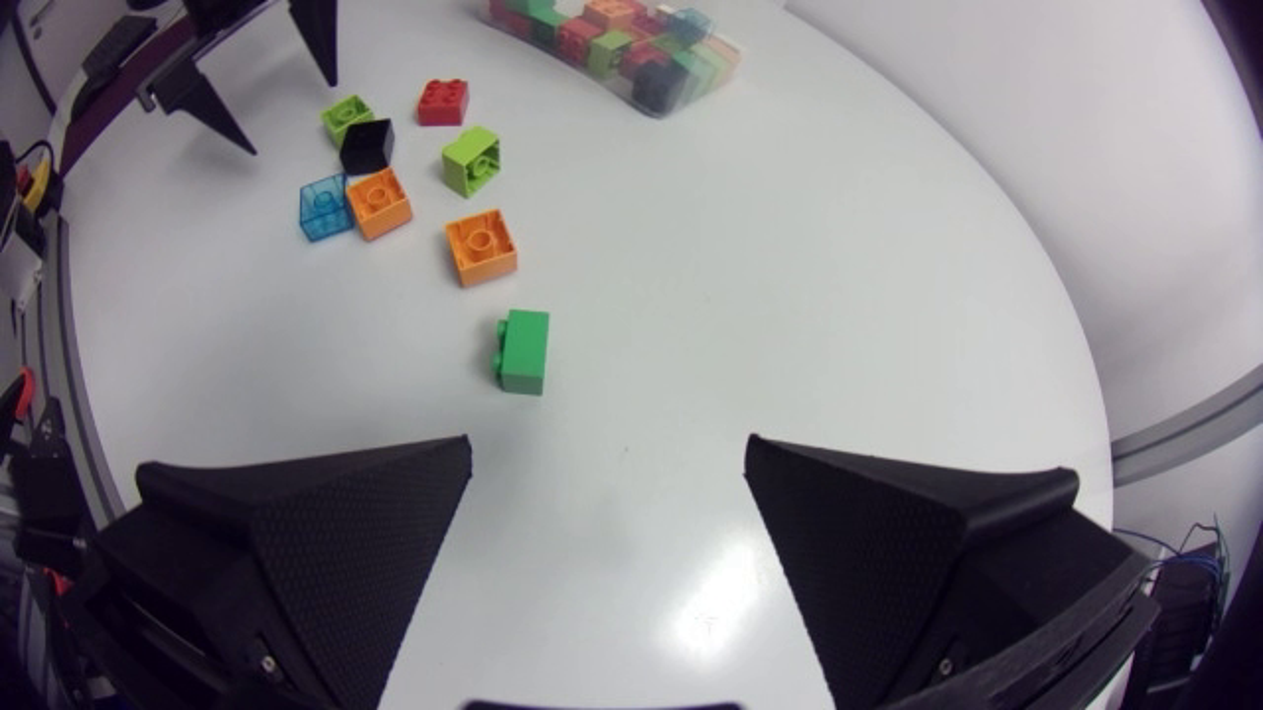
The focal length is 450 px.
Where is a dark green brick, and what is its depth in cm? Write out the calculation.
Position in the image: (523, 350)
Opposite edges: (497, 349), (546, 354)
Span in pixels = √((546 − 497)² + (354 − 349)²) = 49 px
Physical span ≈ 2.2 cm
Depth = focal length × physical span ÷ span in pixels = 450 × 2.2 ÷ 49 = 20.2 cm
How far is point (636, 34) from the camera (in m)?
0.263
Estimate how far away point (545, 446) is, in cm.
21.3
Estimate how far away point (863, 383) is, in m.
0.259
